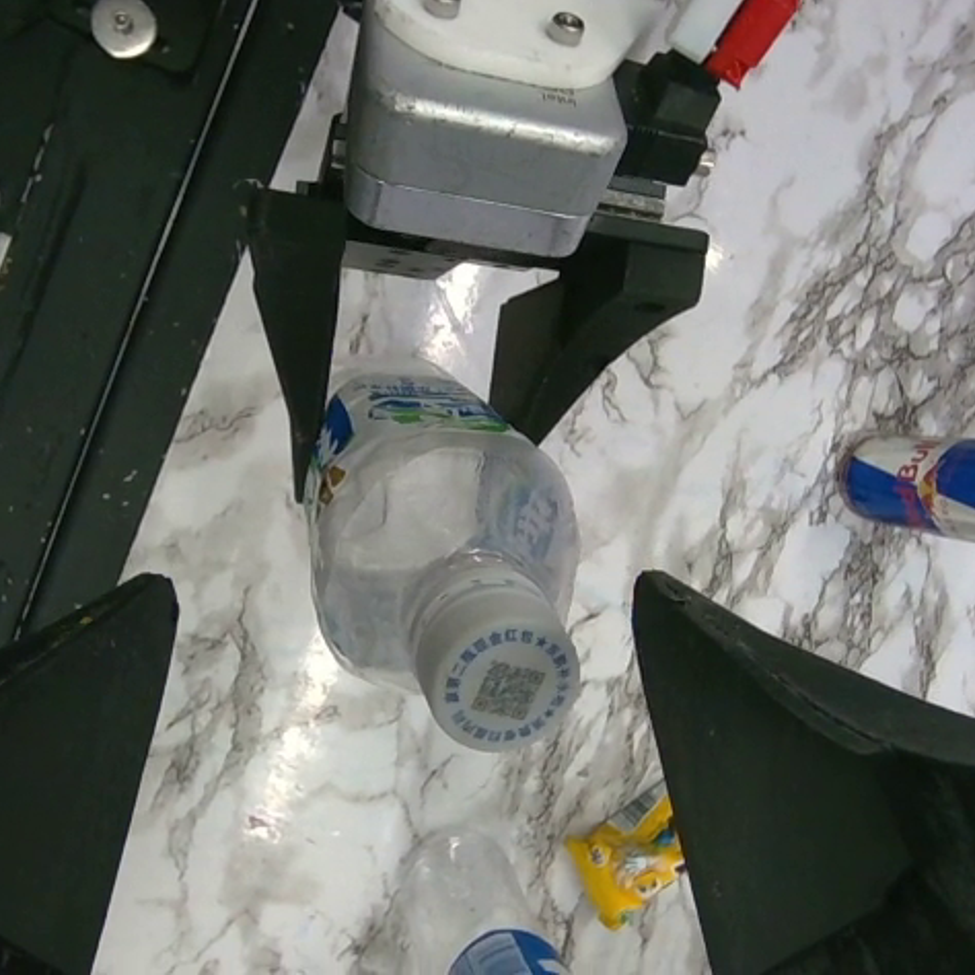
Project the centers of the yellow snack packet near 630,856 and the bottle near 443,531 onto the image's horizontal axis. Which end of the resulting interval, right or left, comes from the yellow snack packet near 630,856? Answer: right
To slide the bottle near 443,531 toward the yellow snack packet near 630,856, which way should I push it, right or left, from the camera's view? Answer: right
A helper must lay a rope straight from the camera to one object. Which requires the longest rope, the yellow snack packet near 630,856 or the bottle near 443,531? Answer: the yellow snack packet
A robot ignoring depth compares the image sizes of the yellow snack packet near 630,856 and the bottle near 443,531. Would it overestimate or underestimate the true size of the bottle near 443,531 relative to the yellow snack packet near 630,856? Answer: overestimate
